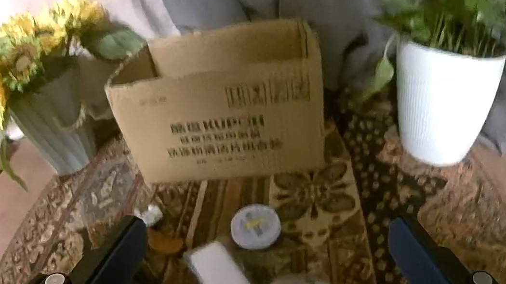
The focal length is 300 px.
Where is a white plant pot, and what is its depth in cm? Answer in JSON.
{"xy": [446, 104], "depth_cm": 27.2}
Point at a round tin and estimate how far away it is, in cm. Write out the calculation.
Pixel: (255, 225)
Edge pixels: (230, 226), (281, 226)
Size in pixels = 281 - 230 = 51 px
Actual size ≈ 5.0 cm
Depth = focal length * actual size / size in pixels = 300 * 5.0 / 51 = 29.4 cm
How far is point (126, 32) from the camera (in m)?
0.41
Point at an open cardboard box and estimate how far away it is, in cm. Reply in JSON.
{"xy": [229, 118], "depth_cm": 30.1}
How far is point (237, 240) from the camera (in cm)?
26.8
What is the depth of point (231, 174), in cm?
35.3
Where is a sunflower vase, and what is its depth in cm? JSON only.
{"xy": [46, 118], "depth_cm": 33.4}
